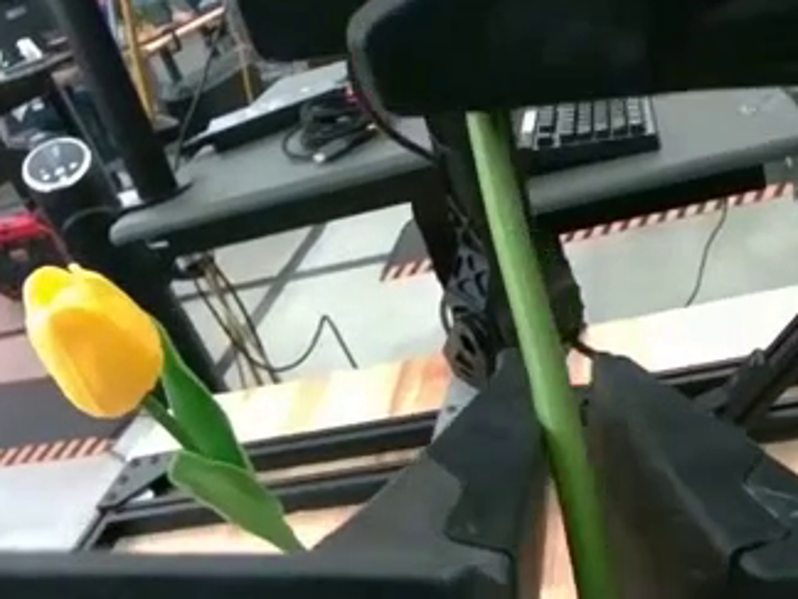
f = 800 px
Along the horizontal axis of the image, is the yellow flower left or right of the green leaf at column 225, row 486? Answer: Left.
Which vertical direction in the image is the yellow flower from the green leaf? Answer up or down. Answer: Up.
